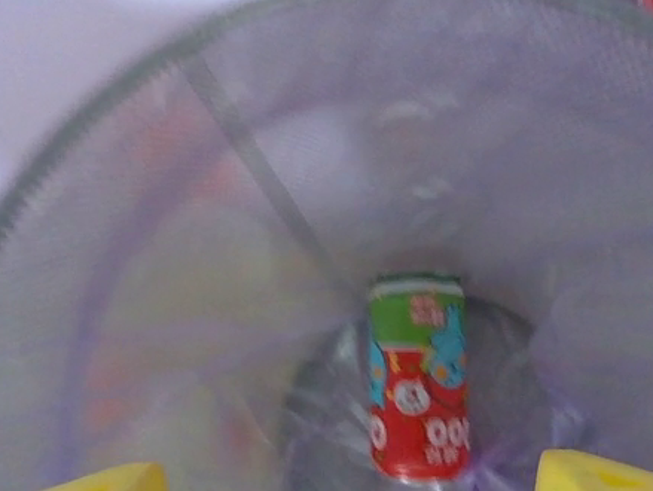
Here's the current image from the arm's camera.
what is distance of point [616, 33] to the camera
(Unit: cm)
Answer:
17.8 cm
Depth reading at point [143, 112]? (Unit: cm)
Answer:
21.1 cm
How far off is the bottle at pixel [418, 375] from whoever took this picture? (Unit: cm)
Answer:
34.0 cm
Is point [304, 417] nearer the camera than point [213, 95], or is it the reverse?
Answer:
point [213, 95]
Which is further into the scene, point [365, 231] or point [650, 51]?
Answer:
point [365, 231]
point [191, 301] further than 52 cm from cam
Yes or no?
Answer:
no
Taking depth into account, what's the distance between the bottle at pixel [418, 375] and point [365, 231]? (Unit: cm)
Answer:
9.1 cm
Quick check: how far is point [143, 112] from point [191, 301]? (Unit: cm)
Answer:
8.7 cm
